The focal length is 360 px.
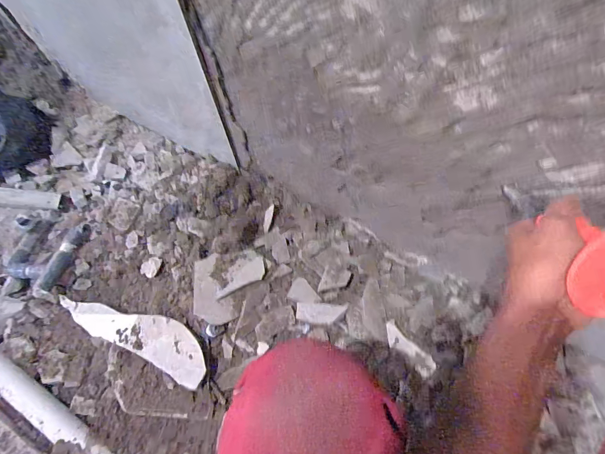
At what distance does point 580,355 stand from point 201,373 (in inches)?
25.97

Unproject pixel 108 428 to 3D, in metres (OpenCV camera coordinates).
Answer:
(-0.344, 0.357, 0.621)

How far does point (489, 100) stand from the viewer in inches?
13.90

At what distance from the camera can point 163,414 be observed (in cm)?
61.1

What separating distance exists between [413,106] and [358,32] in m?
0.10

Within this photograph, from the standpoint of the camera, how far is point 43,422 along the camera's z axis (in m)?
0.62

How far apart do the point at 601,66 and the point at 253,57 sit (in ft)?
1.23

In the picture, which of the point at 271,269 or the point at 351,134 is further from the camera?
the point at 271,269

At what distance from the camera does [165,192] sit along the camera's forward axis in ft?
2.64

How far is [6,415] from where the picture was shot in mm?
627

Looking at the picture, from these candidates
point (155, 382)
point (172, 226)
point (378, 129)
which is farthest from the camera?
point (172, 226)

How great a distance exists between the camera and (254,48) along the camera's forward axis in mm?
476

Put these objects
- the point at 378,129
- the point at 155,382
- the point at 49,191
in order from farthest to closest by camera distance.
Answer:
1. the point at 49,191
2. the point at 155,382
3. the point at 378,129

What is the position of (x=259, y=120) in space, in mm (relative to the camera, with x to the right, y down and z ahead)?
(-72, -178, 609)

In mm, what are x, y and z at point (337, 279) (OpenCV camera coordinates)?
(65, 99, 664)

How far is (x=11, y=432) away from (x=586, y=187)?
923 millimetres

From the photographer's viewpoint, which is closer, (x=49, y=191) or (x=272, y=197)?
(x=272, y=197)

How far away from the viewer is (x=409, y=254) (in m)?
0.73

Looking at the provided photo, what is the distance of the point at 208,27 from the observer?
19.01 inches

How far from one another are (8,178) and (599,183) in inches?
44.68

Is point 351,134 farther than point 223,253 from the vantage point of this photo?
No

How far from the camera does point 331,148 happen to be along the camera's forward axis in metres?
0.56

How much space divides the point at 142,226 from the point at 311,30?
0.56m
